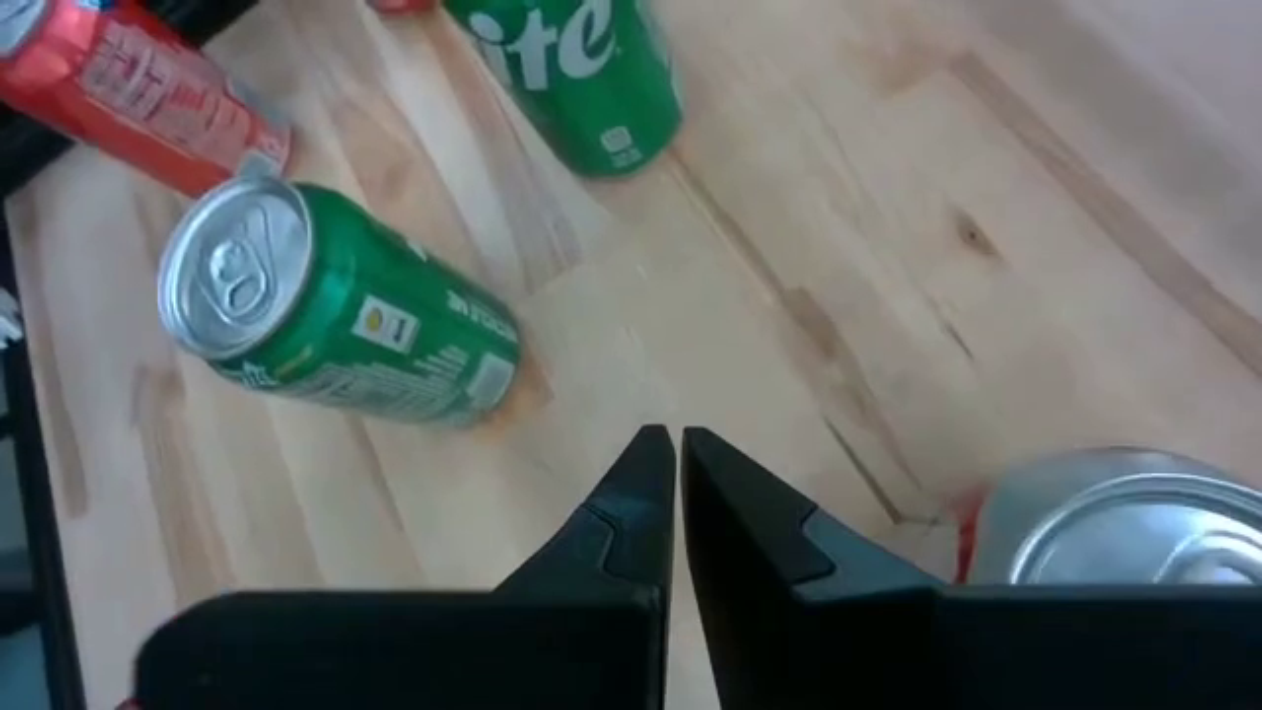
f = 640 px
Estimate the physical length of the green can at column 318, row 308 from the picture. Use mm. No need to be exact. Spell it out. One hundred twenty-four millimetres.
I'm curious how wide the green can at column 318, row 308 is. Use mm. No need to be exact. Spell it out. Sixty-one millimetres.
